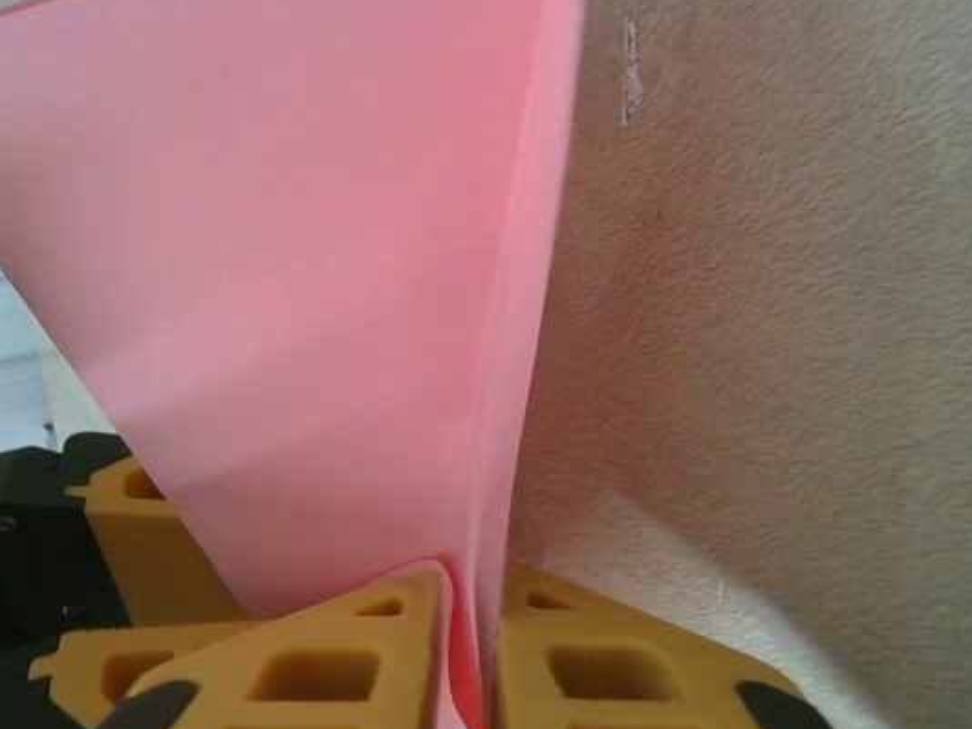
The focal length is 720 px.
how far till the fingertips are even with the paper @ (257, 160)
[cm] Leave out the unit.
3.6

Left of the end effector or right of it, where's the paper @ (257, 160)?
left

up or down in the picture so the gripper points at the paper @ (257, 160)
up

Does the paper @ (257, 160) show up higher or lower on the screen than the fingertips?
higher

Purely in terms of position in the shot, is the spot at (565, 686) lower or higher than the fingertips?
lower

